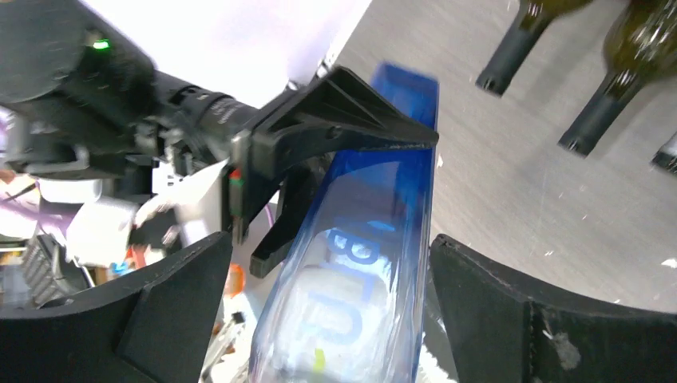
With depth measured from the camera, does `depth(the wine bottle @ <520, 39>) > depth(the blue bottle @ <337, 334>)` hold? Yes.
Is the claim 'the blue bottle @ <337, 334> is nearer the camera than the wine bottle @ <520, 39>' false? No.
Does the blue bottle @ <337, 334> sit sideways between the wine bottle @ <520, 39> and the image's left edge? Yes.
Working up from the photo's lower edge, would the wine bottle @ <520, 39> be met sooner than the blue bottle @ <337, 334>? No.
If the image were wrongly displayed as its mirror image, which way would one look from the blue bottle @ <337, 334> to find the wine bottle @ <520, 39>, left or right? Left.
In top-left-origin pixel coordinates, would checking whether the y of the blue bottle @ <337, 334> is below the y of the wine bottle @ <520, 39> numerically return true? No.
